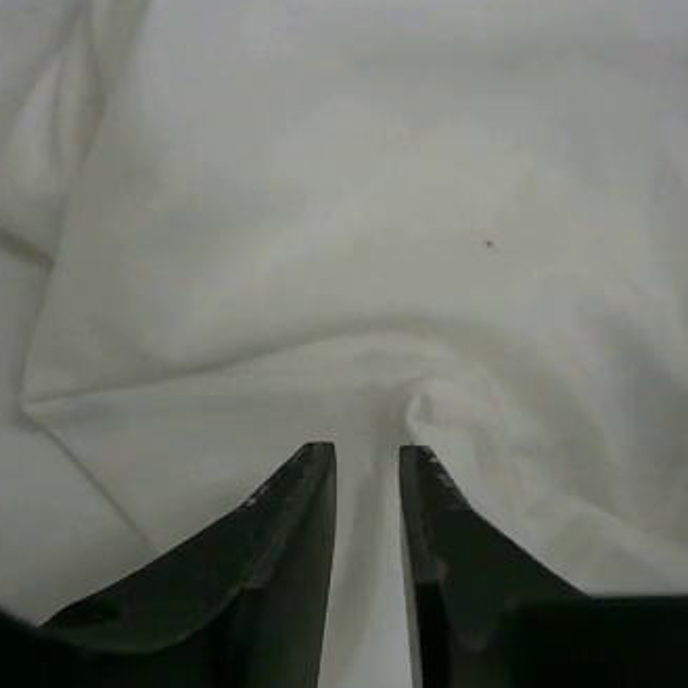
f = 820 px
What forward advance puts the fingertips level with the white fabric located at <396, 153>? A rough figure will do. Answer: Roughly 6 centimeters
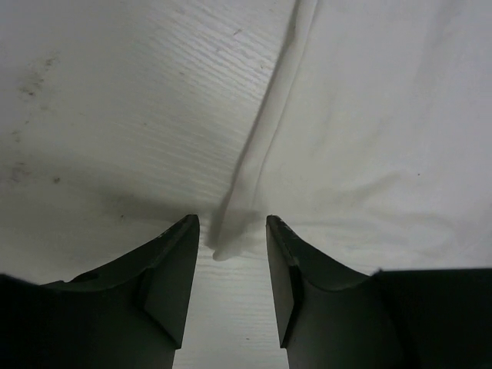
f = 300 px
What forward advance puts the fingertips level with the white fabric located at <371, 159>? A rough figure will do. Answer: Roughly 5 centimeters
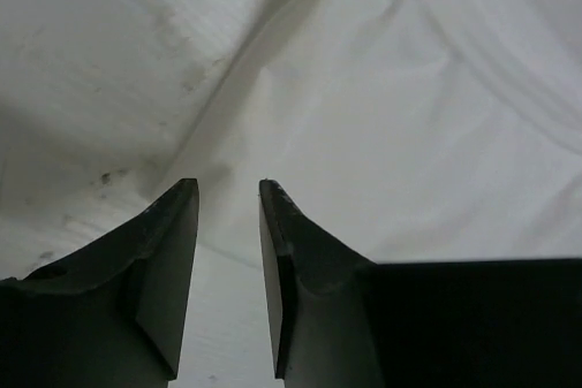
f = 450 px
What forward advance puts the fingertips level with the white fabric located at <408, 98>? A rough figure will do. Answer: Roughly 6 centimeters
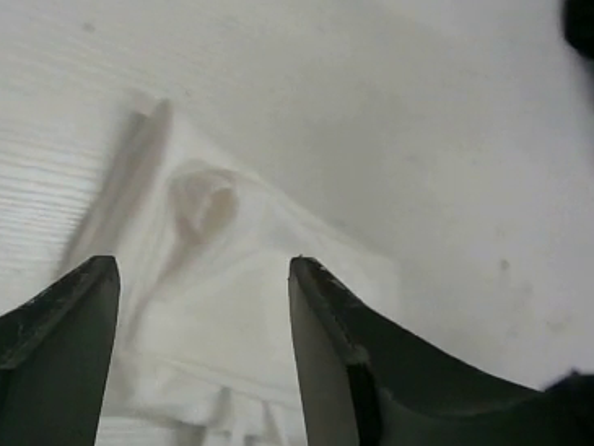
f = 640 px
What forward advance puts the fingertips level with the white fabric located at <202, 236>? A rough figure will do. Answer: Roughly 8 centimeters
